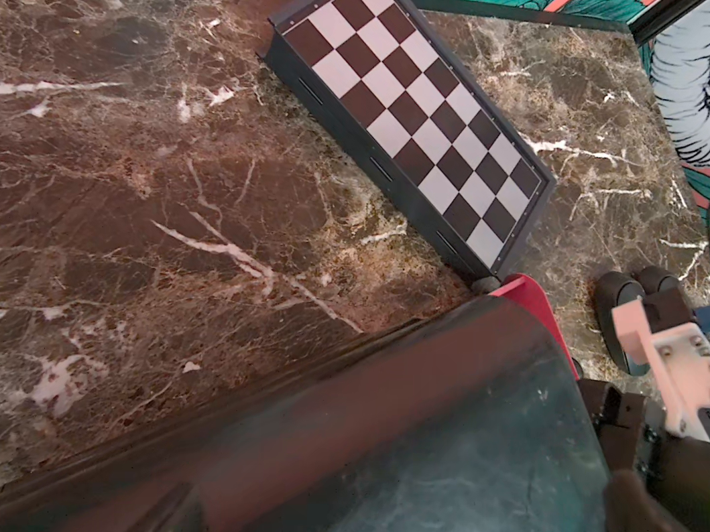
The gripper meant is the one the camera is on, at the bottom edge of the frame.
distance gripper fingertips→the folded chessboard at (411, 112) (cm)?
29.7 cm
